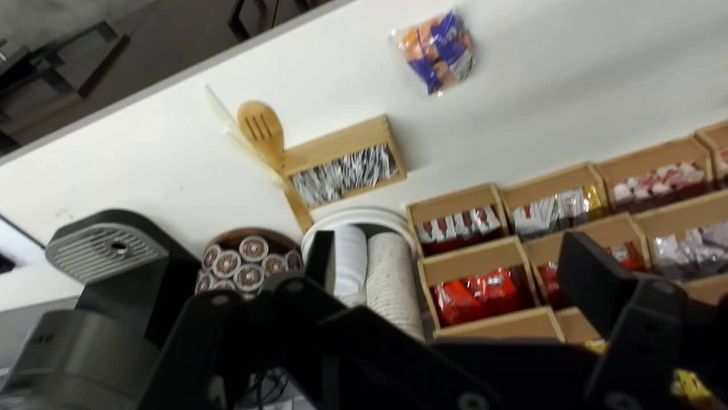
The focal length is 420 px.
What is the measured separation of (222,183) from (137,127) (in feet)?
0.488

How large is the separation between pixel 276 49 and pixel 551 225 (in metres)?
0.539

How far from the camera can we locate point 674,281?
2.042ft

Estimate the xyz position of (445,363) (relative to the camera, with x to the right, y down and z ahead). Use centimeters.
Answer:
(1.5, 3.0, 7.9)

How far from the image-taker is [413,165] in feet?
2.354

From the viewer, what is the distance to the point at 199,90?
581 mm

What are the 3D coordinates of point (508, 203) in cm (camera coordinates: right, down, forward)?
(25.6, -0.6, 75.4)

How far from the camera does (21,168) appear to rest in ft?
2.108

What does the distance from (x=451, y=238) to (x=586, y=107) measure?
315 mm

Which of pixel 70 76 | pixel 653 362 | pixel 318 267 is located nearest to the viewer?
pixel 653 362

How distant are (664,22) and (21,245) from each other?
1090 millimetres

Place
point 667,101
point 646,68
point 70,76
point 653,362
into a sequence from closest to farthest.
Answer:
point 653,362 → point 646,68 → point 667,101 → point 70,76

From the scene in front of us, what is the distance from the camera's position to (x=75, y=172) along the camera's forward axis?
65.5 cm

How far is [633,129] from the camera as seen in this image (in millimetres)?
700

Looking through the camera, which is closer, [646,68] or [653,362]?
[653,362]

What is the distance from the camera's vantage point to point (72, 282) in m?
0.832

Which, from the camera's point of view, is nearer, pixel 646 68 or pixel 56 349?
pixel 56 349

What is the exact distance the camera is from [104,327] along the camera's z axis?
1.935 ft

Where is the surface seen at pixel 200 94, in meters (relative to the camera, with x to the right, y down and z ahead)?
(-0.232, -0.157, 0.585)

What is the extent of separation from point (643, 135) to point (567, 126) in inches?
5.67

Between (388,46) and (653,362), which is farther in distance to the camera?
(388,46)

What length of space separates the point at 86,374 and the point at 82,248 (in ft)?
0.865

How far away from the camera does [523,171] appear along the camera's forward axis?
749 mm
